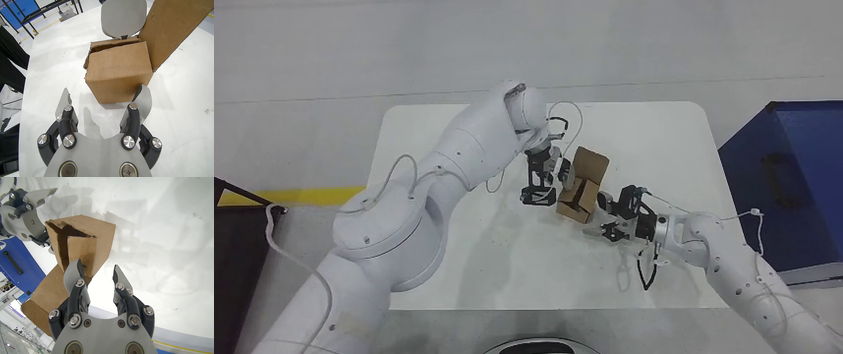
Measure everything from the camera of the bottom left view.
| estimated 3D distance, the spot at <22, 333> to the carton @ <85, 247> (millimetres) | 9055 |
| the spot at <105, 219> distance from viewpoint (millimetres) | 154 |
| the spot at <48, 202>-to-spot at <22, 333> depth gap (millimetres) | 4855 |
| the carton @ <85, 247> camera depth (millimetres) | 115 |
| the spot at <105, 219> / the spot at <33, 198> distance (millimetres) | 126 |
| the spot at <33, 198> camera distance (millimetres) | 117 |
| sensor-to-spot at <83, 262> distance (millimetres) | 136 |
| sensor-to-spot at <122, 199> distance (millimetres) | 124 |
